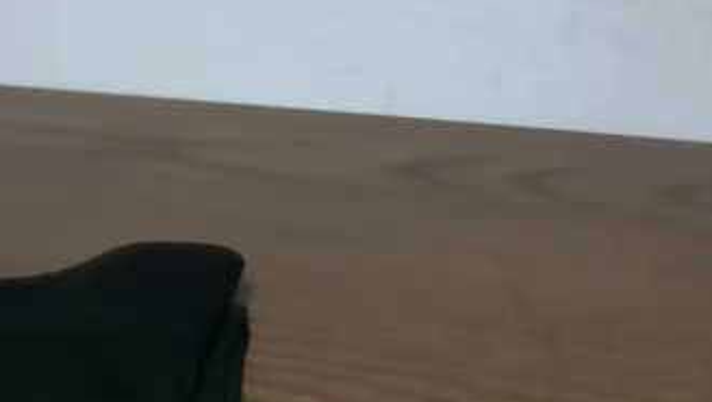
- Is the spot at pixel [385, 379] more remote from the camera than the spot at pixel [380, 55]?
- No
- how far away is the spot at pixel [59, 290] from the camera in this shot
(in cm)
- About 33.7 cm
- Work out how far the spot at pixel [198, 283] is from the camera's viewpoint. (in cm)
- About 35.9 cm
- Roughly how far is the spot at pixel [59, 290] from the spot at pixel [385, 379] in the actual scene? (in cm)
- About 15.7 cm
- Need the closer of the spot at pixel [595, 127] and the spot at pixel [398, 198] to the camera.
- The spot at pixel [398, 198]
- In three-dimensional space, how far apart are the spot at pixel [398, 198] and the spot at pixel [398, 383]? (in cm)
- About 18.0 cm
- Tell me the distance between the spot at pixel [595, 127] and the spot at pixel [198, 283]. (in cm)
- About 38.4 cm
